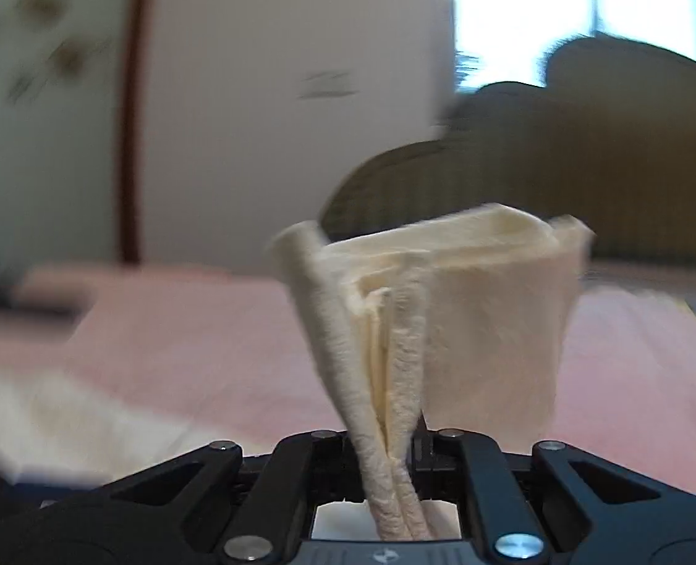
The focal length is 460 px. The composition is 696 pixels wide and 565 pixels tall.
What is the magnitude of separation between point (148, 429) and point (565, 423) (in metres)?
0.32

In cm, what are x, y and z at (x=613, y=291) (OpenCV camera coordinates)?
(45.0, 1.1, 69.5)

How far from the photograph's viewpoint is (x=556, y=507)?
2.60 inches

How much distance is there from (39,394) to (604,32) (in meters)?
1.81

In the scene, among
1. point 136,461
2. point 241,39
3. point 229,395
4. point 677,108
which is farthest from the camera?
point 241,39

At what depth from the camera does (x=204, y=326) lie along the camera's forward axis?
538 millimetres

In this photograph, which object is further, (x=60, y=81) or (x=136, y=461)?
(x=60, y=81)

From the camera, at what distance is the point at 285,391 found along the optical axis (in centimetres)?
38.2

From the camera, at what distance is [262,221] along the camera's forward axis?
5.201ft

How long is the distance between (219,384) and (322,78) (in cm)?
131.9

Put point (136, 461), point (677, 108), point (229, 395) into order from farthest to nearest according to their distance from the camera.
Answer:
point (677, 108), point (229, 395), point (136, 461)

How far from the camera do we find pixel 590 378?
15.45 inches

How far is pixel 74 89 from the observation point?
4.219 feet

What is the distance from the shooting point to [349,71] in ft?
4.73

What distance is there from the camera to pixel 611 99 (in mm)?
1253

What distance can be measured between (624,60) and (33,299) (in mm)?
1720

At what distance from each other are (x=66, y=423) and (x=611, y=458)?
0.40 metres

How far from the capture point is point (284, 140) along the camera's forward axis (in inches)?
59.66

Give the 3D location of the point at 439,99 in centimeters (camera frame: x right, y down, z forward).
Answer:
(29.1, -60.7, 141.7)

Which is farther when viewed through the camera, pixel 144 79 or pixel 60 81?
pixel 144 79

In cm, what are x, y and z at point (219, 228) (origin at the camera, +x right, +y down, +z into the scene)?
(-46.3, -19.5, 161.8)

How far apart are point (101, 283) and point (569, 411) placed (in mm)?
716

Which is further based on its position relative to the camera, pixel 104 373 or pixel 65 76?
pixel 65 76
